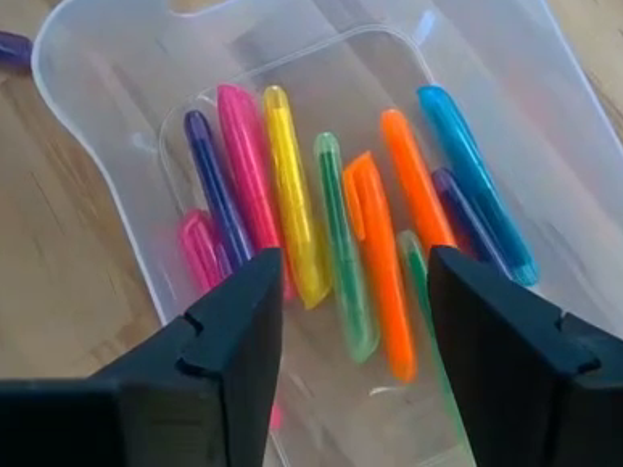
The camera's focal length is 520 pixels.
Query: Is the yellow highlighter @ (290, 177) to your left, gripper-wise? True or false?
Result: True
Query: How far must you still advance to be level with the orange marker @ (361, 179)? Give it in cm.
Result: 9.1 cm from the fingertips.
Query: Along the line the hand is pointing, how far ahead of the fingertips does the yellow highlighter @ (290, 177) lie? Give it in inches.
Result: The yellow highlighter @ (290, 177): 3.8 in.
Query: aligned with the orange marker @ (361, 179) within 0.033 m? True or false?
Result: True
